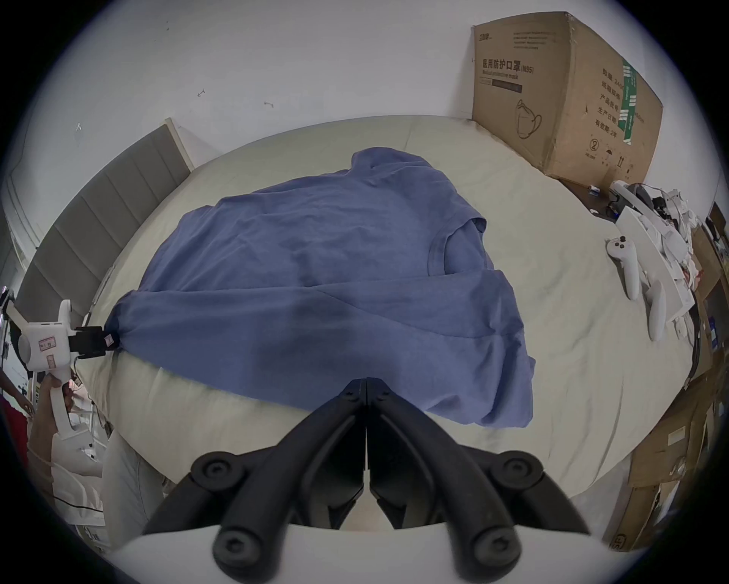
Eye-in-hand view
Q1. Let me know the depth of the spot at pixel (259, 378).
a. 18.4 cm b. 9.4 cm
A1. a

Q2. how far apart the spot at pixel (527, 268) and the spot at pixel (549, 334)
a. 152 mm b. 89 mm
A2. b

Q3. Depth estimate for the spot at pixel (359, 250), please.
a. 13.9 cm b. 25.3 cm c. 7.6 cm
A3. b

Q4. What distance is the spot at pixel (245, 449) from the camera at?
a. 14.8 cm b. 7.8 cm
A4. a

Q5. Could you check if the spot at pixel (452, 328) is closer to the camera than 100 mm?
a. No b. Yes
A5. a

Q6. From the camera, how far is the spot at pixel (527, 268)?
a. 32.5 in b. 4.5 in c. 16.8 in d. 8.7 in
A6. d

